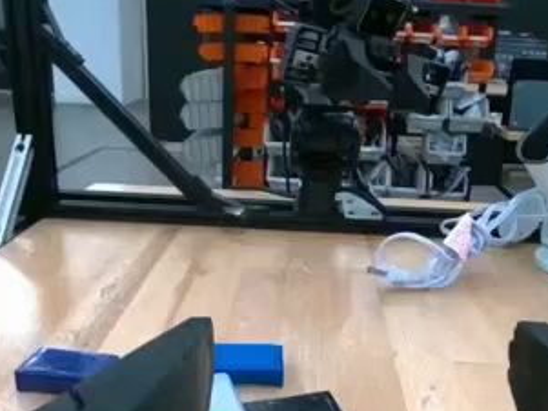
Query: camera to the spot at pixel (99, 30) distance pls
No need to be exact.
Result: Roughly 497 cm
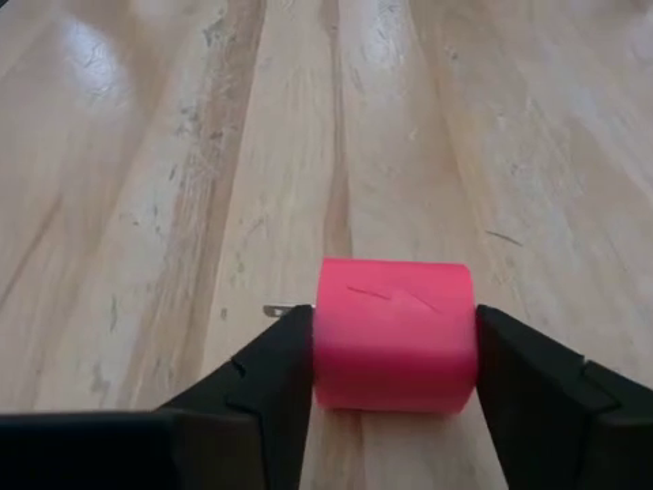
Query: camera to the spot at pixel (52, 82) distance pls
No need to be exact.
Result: Roughly 22 cm
